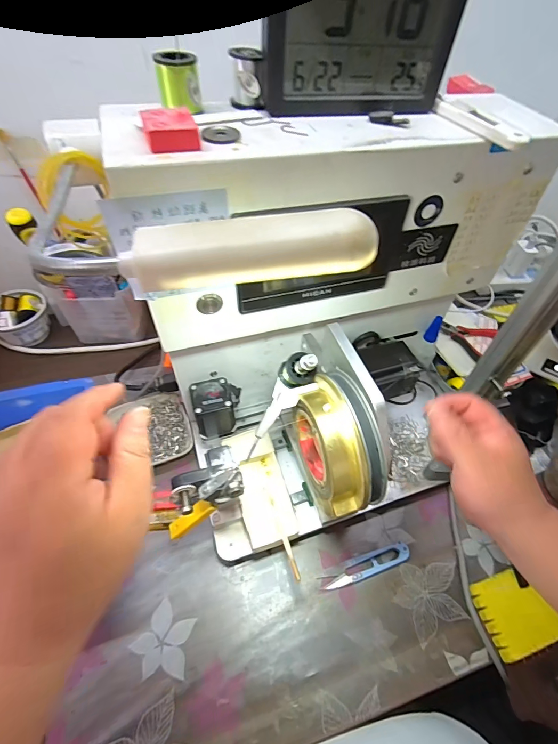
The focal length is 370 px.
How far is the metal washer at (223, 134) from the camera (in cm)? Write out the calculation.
Endpoints: (200, 135), (240, 135)
Actual span ≈ 2.5 cm
Span in pixels = 240 - 200 = 40 px
Distance from the camera = focal length × actual span / span in pixels = 370 × 2.5 / 40 = 23.1 cm
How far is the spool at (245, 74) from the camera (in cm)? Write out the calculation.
Endpoints: (245, 46), (245, 109)
Actual span ≈ 4.5 cm
Span in pixels = 109 - 46 = 63 px
Distance from the camera = focal length × actual span / span in pixels = 370 × 4.5 / 63 = 26.4 cm
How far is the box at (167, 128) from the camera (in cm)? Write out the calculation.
Endpoints: (142, 130), (199, 131)
Actual span ≈ 3.4 cm
Span in pixels = √((199 - 142)² + (131 - 130)²) = 57 px
Distance from the camera = focal length × actual span / span in pixels = 370 × 3.4 / 57 = 22.1 cm
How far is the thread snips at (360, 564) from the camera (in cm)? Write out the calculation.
Endpoints: (321, 587), (410, 552)
Actual span ≈ 10.3 cm
Span in pixels = √((410 - 321)² + (587 - 552)²) = 96 px
Distance from the camera = focal length × actual span / span in pixels = 370 × 10.3 / 96 = 39.7 cm
